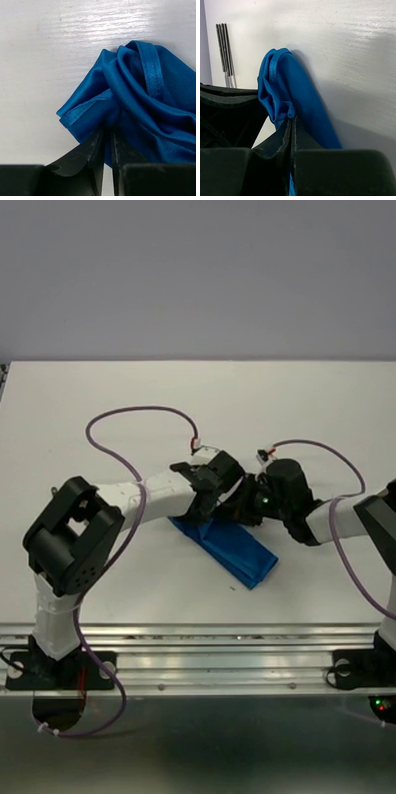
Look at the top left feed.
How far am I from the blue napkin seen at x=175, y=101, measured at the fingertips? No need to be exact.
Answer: 56 mm
